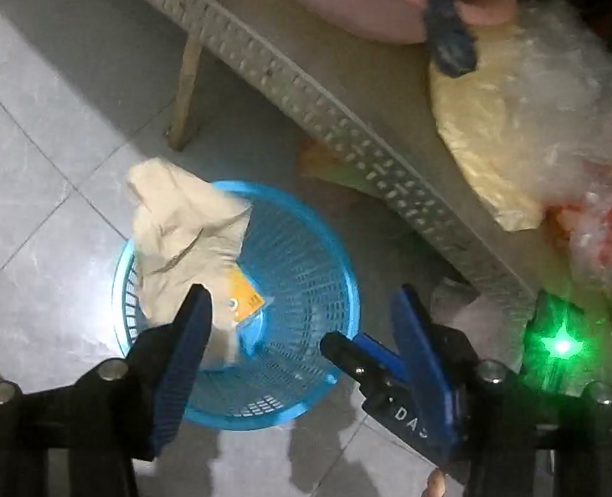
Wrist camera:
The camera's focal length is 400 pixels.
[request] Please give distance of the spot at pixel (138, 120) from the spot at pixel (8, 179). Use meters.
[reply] Looks like 0.243 m.
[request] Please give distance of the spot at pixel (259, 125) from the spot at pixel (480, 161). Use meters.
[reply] Looks like 0.442 m.
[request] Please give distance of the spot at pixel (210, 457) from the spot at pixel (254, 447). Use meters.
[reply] Looks like 0.069 m.
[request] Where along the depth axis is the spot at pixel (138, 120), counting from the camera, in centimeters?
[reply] I'd say 59.2 cm.
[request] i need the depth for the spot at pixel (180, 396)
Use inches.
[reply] Somewhere near 3.5 in.
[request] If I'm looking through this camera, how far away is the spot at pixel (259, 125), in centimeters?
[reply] Estimated at 66.2 cm.
